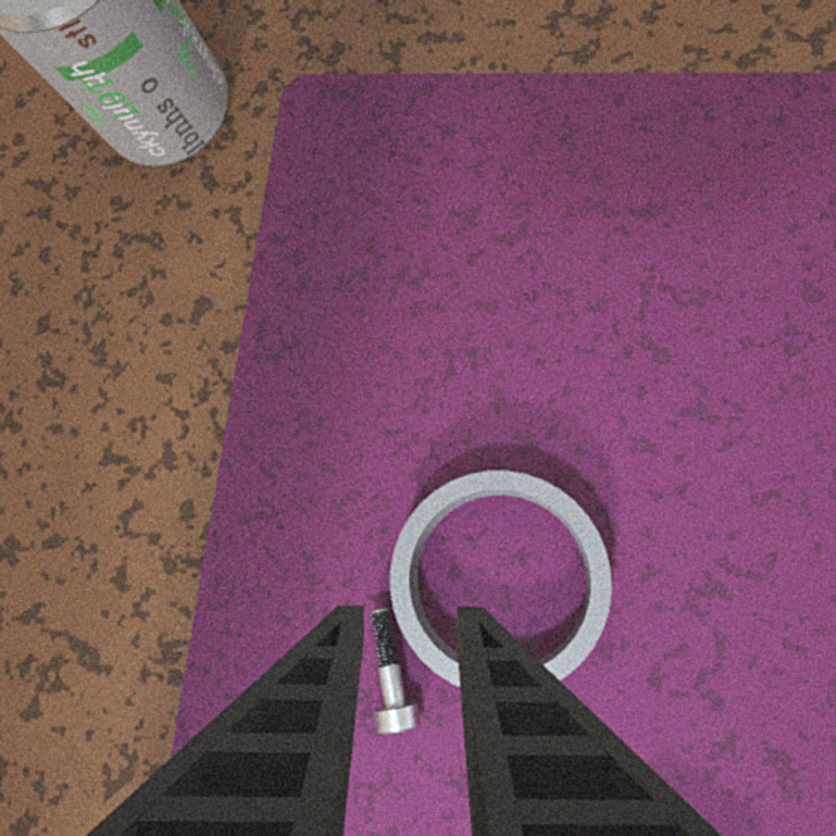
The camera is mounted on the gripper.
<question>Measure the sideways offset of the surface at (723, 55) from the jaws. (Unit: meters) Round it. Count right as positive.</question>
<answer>0.15</answer>
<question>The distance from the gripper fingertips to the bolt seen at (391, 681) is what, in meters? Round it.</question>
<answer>0.22</answer>
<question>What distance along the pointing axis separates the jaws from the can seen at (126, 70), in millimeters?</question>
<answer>259</answer>
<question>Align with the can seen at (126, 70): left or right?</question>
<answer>left</answer>
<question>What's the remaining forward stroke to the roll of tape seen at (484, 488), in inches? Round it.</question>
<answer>8</answer>
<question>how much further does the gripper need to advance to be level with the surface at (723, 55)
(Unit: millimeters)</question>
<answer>296</answer>
